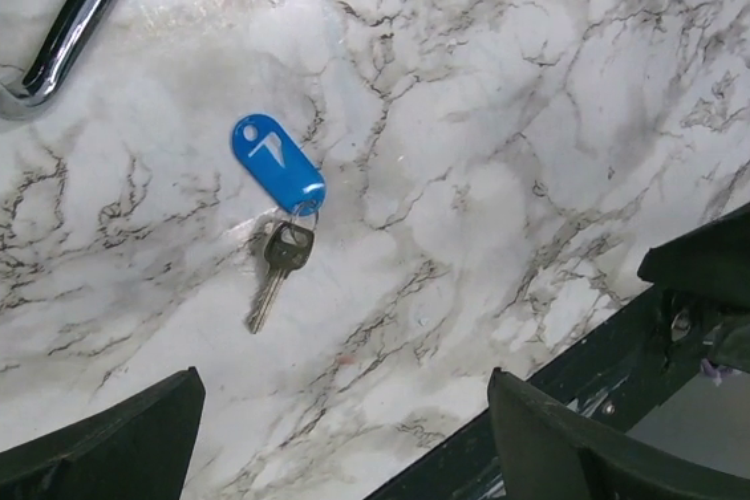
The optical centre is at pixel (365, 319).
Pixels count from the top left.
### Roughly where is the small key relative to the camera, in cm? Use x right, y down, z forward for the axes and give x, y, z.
[-3.4, -3.4, 23.2]

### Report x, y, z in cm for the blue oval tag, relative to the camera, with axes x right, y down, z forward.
[-4.0, -6.9, 21.7]

